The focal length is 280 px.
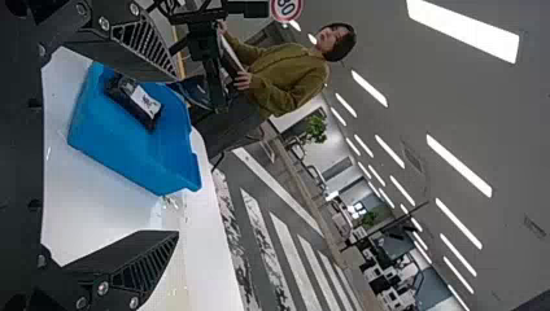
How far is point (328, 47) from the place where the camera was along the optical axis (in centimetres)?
168.3

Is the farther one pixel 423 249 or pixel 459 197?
pixel 423 249

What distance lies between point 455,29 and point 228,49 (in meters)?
2.198

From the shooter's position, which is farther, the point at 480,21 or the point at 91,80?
the point at 480,21

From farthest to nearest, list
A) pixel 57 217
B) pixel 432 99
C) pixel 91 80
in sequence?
1. pixel 432 99
2. pixel 91 80
3. pixel 57 217

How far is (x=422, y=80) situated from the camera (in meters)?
3.822

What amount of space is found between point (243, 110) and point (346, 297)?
4.658 meters

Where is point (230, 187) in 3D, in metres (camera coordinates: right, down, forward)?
(-0.552, 0.372, 3.168)

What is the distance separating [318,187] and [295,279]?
340.7 cm

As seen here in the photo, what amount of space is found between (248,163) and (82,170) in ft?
13.758

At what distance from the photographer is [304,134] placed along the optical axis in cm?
644.6

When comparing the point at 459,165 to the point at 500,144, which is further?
the point at 459,165

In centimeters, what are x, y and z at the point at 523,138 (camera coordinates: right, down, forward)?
(234.5, -15.6, 268.5)

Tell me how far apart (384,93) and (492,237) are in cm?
308.3

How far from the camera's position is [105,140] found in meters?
0.406

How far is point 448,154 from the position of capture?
425.2 cm

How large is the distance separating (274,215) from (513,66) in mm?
3108

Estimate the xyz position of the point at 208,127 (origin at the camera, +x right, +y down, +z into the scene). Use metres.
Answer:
(-0.417, -0.156, 1.651)

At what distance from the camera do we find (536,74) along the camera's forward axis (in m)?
2.150

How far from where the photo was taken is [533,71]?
85.20 inches

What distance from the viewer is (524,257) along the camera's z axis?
4094 mm

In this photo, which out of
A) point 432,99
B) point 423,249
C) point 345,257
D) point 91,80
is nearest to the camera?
point 91,80

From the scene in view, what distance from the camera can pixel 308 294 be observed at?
130.89 inches
